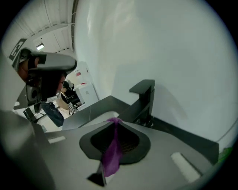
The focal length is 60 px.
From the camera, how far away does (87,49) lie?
568 millimetres

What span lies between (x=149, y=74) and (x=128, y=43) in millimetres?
161

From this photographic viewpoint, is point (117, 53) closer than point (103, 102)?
Yes

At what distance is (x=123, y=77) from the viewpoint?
1.009 feet

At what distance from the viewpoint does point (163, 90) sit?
0.551ft

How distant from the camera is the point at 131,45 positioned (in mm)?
181

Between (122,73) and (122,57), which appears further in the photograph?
(122,73)

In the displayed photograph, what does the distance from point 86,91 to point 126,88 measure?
3.137ft

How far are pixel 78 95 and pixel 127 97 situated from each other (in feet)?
5.694

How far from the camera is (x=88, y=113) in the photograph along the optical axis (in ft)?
1.221

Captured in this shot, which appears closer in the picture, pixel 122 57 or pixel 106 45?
pixel 122 57

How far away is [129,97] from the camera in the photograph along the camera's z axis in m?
0.344

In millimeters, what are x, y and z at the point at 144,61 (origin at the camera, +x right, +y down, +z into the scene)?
(95, -123, 178)

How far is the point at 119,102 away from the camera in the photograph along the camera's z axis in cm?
43.0

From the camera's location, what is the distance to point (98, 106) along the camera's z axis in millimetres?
421

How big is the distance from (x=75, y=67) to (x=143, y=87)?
0.537 feet

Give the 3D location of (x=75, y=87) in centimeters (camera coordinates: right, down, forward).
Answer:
(-155.2, -26.2, 171.4)
